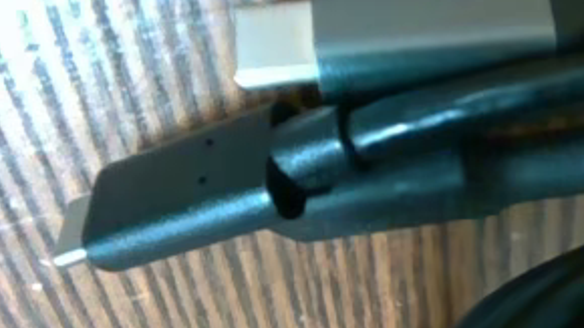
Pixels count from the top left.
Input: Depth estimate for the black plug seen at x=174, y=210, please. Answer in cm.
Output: about 6.9cm
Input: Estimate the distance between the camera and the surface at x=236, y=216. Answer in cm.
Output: about 6.7cm
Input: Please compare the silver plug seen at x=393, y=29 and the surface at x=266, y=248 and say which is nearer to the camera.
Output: the silver plug seen at x=393, y=29
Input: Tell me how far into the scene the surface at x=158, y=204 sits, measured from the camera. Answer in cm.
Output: about 7.0cm
